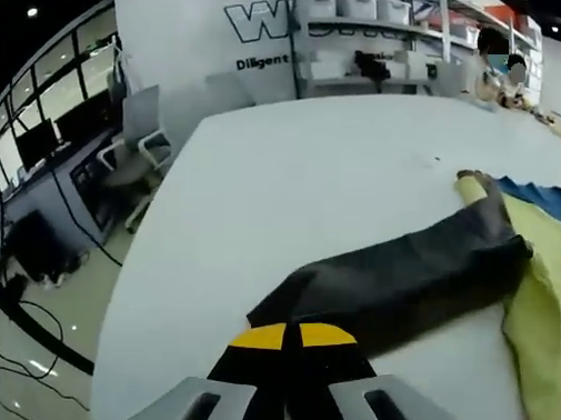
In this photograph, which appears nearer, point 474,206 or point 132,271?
point 474,206

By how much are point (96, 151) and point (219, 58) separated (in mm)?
1435

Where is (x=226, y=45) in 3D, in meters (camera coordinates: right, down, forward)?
(-0.556, -1.630, 1.874)

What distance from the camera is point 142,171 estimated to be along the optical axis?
1.315m

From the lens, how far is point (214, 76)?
146.0cm

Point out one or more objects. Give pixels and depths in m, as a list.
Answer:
- white bench (298, 171): 0.348 m
- grey sleeve (398, 283): 0.147 m

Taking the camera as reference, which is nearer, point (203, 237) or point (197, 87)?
point (203, 237)

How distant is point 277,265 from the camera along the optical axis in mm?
212

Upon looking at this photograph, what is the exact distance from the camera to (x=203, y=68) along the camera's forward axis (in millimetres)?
1936

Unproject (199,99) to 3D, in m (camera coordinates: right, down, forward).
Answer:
(-0.816, -1.101, 2.073)

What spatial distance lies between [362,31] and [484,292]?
281.9 centimetres

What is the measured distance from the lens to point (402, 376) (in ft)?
0.367

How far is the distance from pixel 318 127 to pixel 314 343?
501mm

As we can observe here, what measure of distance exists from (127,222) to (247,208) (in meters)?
1.697

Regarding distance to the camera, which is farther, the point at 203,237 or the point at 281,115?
the point at 281,115

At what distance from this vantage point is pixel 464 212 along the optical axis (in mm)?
195

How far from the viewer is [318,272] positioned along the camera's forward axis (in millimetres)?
162

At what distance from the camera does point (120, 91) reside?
1526 mm
